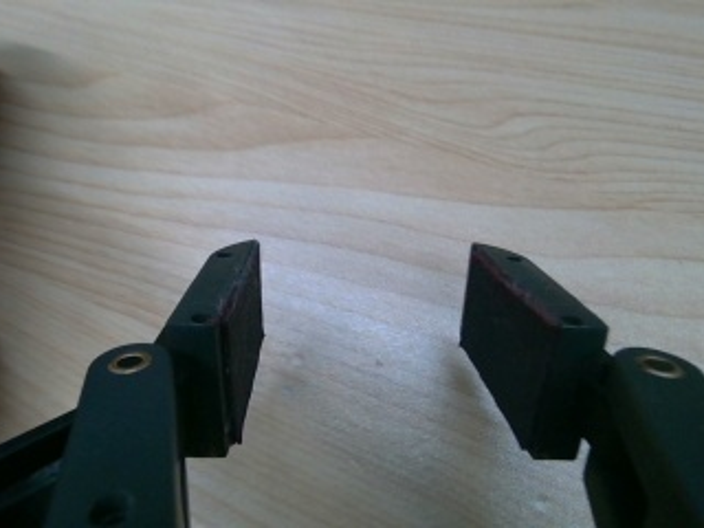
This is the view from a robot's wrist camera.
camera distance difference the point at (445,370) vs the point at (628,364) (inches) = 1.9
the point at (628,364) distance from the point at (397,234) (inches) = 3.0
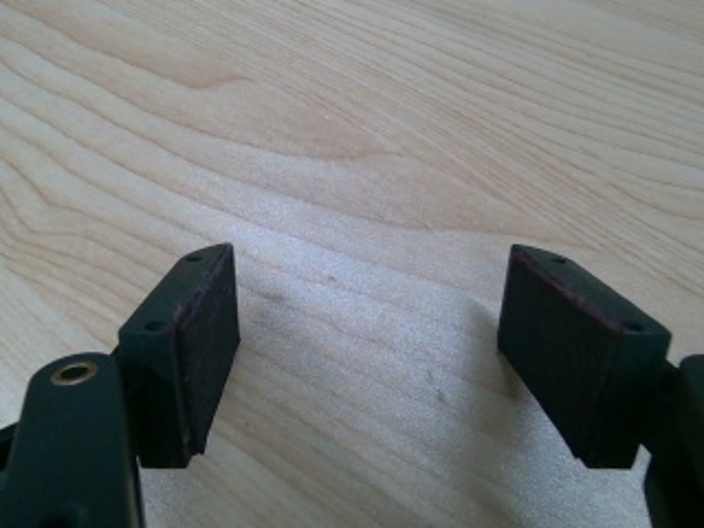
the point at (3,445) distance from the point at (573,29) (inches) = 7.5
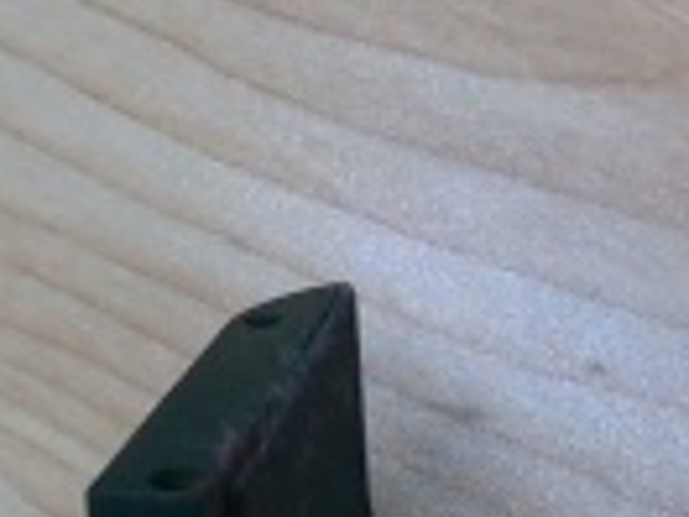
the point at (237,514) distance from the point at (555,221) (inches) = 2.5
